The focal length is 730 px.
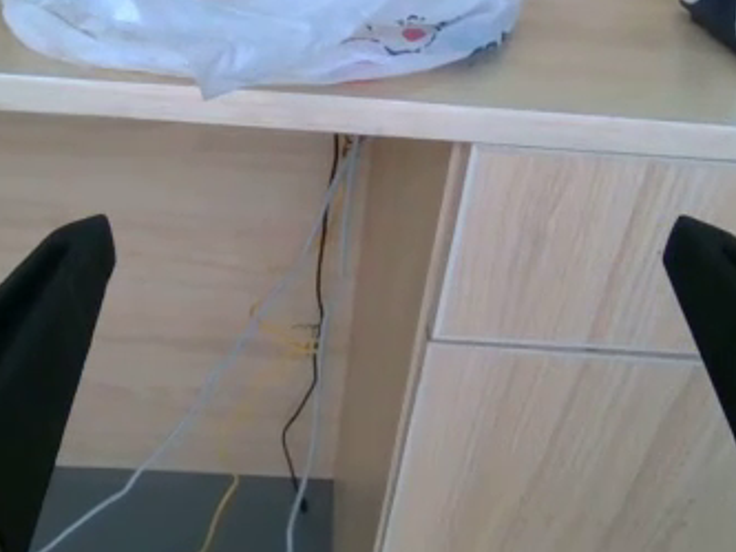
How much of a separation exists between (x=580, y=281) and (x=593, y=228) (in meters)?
0.038

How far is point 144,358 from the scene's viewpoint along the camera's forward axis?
1.055 m

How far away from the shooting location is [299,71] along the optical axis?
0.334m

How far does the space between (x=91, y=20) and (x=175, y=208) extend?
0.600 metres

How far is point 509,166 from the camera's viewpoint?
0.373 metres

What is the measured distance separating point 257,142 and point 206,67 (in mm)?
579

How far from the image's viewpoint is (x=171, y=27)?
26.7cm

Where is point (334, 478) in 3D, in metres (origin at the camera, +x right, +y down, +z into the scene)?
(-0.054, 0.312, 1.120)

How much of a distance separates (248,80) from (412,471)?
1.068 ft

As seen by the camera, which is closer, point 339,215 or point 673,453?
point 673,453

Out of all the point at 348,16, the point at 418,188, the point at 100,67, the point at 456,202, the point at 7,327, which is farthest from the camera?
the point at 418,188

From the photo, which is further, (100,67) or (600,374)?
(600,374)

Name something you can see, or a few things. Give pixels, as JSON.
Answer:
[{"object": "white shopping bag", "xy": [365, 23]}]

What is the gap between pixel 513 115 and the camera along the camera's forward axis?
354mm

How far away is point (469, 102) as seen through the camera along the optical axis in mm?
355

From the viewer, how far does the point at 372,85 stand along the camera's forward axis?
13.93 inches

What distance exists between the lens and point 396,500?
52.9 cm

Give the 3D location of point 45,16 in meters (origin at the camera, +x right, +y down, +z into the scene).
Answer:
(-0.151, -0.121, 0.328)
